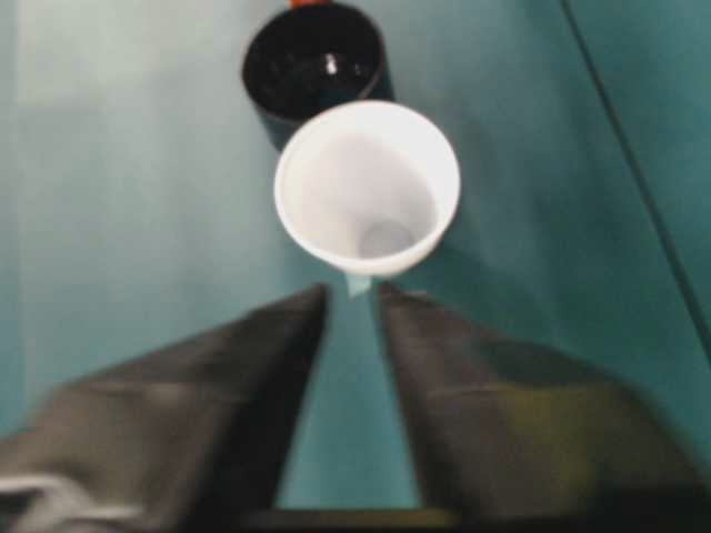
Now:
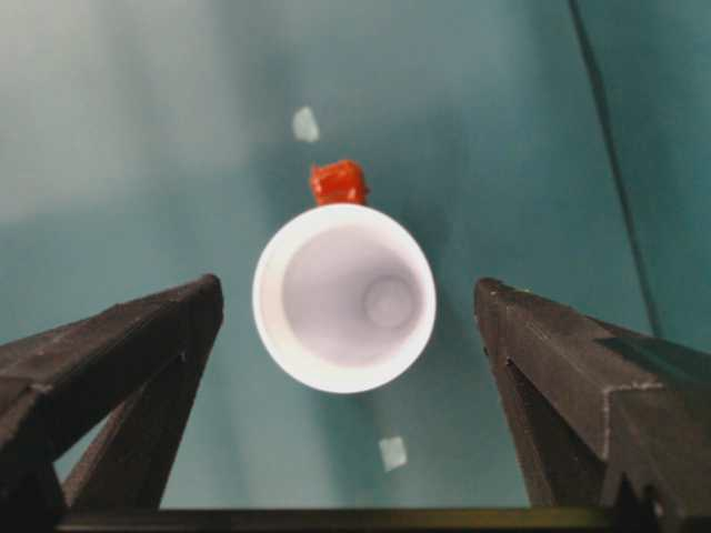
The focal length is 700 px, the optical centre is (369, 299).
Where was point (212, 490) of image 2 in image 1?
[165, 322]
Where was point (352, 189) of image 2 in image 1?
out of view
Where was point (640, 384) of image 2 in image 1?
on the gripper
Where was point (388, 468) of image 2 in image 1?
[351, 290]
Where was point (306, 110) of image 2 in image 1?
out of view
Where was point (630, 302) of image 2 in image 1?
[599, 119]
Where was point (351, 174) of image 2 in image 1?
out of view
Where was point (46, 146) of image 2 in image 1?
[70, 37]
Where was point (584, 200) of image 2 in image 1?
[543, 38]
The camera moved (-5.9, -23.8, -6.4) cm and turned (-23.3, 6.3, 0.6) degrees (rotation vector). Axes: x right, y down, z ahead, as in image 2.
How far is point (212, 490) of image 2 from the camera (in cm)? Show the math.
In image 1: (165, 322)
Lens distortion: small
Without the rotation = (165, 322) rotated by (23.3, -6.3, -0.6) degrees = (57, 22)
Disparity in y = 22 - 490 = -468 px
Pixels from centre = 22 - 299 = -277 px
Depth = (focal length * move down - pixels from centre * move ahead) / disparity = (700 * (-23.8) - (-277) * (-6.4)) / (-468) = (-16660 - 1772.8) / (-468) = -18432.8 / (-468) = 39.4 cm
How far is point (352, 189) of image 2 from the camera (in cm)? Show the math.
In image 1: out of view, so can't triangulate
Estimated depth ~ 31.1 cm
